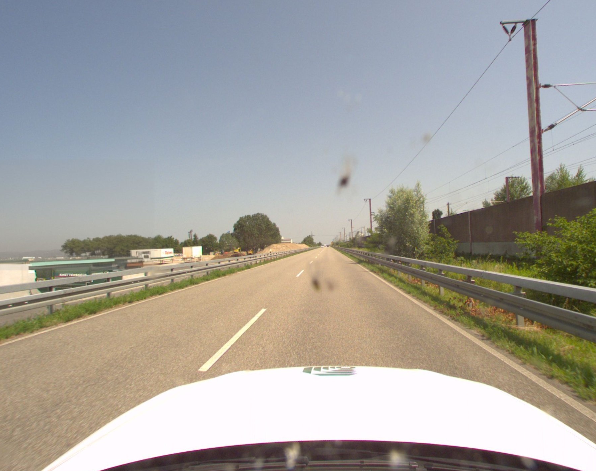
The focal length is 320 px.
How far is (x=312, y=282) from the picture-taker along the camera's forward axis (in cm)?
1301

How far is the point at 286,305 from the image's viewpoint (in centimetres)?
821

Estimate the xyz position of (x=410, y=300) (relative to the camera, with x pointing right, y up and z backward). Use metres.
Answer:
(3.02, -1.71, -8.31)

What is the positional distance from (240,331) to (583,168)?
228 ft

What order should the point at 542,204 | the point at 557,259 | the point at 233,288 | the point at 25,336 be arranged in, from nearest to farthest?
the point at 25,336
the point at 557,259
the point at 233,288
the point at 542,204

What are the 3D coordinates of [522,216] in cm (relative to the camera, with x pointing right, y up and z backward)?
(1177, 98, -1598)

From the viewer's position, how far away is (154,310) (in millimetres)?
8204

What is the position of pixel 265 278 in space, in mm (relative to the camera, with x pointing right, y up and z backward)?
(-1439, -1990, -15157)

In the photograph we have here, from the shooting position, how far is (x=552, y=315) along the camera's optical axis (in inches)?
164

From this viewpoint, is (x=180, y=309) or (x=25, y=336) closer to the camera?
(x=25, y=336)

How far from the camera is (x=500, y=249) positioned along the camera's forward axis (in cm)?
1819

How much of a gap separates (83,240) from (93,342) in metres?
39.5

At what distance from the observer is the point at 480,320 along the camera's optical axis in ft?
18.7

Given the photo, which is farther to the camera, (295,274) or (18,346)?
(295,274)

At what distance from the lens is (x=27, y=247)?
3138 cm

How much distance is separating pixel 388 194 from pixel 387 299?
18338 mm

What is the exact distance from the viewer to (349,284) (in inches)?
470

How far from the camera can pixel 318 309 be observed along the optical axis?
7.48 meters

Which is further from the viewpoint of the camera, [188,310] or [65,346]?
[188,310]

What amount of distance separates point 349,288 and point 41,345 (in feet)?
26.6

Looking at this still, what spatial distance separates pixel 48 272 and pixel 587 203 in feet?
126

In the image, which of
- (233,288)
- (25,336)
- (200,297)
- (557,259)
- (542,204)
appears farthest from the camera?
(542,204)

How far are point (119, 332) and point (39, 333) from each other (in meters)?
1.55
